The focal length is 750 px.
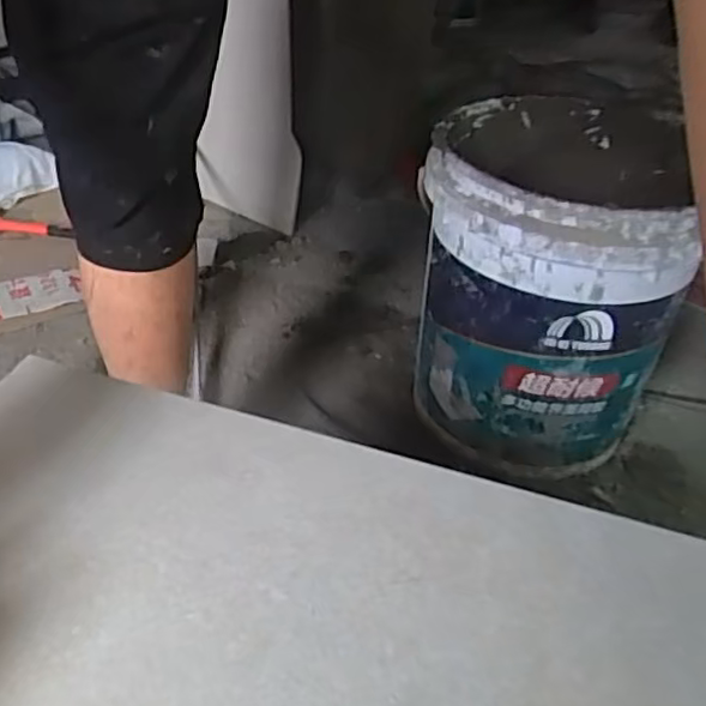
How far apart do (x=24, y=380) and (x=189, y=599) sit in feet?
0.665

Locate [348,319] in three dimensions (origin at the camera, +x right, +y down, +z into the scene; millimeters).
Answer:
(-8, -51, 1133)

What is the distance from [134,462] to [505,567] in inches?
8.22

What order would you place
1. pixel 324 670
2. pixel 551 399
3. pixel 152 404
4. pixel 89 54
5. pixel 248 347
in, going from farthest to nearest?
pixel 248 347 → pixel 551 399 → pixel 89 54 → pixel 152 404 → pixel 324 670

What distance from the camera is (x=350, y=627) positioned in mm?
359

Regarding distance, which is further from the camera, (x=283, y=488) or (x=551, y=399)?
(x=551, y=399)

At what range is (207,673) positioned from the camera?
0.336 meters

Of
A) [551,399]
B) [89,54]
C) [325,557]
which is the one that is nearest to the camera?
[325,557]

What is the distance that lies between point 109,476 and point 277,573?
0.368 ft

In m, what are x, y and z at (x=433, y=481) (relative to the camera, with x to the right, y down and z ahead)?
(0.045, 0.072, 0.435)

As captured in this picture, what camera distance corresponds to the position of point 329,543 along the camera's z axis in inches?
15.49

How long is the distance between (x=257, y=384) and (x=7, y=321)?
396 millimetres

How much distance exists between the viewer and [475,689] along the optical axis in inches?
13.41

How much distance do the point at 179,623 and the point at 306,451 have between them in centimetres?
12.7

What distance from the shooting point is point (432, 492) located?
0.428 meters

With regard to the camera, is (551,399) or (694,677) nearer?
(694,677)

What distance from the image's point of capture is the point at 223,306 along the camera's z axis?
1135 millimetres

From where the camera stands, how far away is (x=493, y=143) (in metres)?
0.890

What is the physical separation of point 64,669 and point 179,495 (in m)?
0.105

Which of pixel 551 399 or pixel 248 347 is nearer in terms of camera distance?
pixel 551 399

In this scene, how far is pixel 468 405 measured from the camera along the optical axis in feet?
2.828

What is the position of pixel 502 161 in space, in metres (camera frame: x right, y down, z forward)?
(0.174, -0.224, 0.880)

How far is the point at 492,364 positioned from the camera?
32.07 inches
